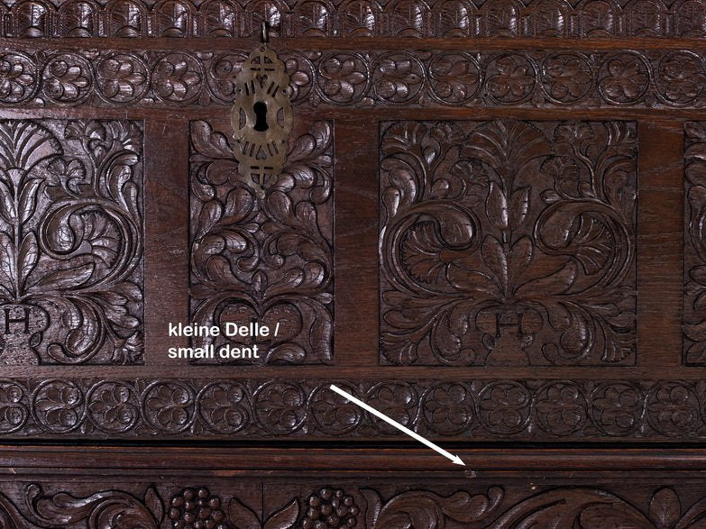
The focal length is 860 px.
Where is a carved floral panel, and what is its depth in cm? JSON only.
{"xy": [508, 242], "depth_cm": 91.1}
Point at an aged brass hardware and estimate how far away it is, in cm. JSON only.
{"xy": [261, 116], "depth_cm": 91.2}
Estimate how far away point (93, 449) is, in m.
0.905
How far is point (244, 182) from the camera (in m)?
0.913
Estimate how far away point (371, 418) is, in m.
0.911
